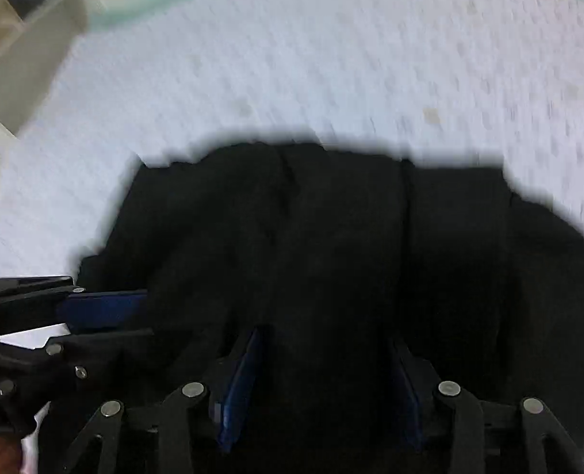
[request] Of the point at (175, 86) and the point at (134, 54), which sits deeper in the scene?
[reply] point at (134, 54)
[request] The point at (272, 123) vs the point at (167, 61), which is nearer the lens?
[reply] point at (272, 123)
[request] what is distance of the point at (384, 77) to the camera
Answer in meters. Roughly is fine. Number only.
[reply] 0.27
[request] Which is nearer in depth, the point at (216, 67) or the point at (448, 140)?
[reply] point at (448, 140)
